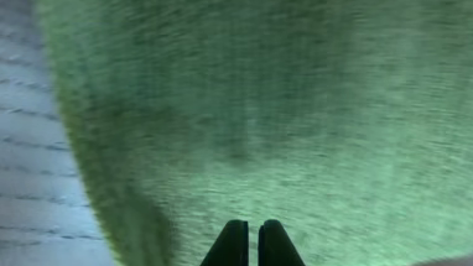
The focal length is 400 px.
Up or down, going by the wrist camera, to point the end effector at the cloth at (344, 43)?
up
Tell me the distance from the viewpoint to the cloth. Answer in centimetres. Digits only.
10.5
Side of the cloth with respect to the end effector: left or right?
right
